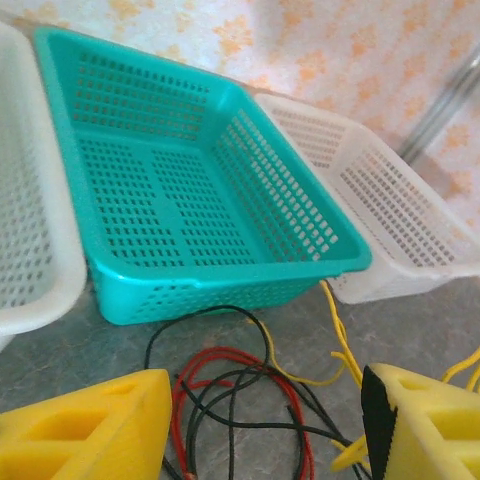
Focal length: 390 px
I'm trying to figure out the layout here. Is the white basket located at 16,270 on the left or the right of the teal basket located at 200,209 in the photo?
left
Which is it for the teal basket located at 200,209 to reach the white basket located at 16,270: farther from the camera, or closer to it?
closer
